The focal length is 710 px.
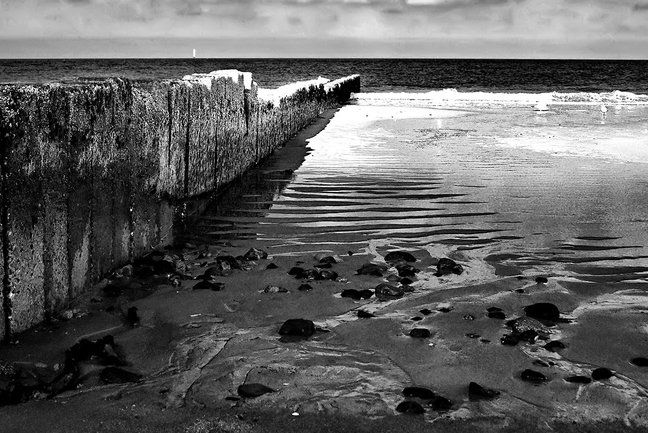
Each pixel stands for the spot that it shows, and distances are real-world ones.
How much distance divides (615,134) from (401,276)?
35.0ft

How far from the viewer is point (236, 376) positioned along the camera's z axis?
137 inches

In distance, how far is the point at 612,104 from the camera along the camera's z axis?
24.7 m

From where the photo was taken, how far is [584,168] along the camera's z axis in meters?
9.41

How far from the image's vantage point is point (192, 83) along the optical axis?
22.6ft

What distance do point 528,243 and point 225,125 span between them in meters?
3.98

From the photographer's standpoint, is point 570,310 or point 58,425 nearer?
point 58,425

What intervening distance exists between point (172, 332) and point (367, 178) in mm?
5104

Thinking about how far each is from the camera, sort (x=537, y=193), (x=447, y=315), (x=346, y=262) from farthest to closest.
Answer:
(x=537, y=193) → (x=346, y=262) → (x=447, y=315)

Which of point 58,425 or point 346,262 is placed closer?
point 58,425

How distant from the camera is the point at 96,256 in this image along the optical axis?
474 centimetres

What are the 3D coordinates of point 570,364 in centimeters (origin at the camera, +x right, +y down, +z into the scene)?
(123, 74, 355)

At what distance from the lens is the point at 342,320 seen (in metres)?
4.22

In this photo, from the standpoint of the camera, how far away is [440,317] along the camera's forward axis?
4.21 meters

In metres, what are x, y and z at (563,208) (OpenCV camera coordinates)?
(2.34, -0.07, 6.96)

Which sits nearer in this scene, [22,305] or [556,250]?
[22,305]

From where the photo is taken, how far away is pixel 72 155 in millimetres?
4395

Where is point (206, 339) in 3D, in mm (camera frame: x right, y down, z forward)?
(-659, 690, 3954)

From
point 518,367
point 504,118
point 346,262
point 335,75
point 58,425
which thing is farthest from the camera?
point 335,75

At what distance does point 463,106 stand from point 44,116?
69.5 feet

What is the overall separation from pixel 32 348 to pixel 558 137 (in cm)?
1159

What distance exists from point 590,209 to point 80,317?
490 cm

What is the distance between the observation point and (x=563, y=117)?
18.8m
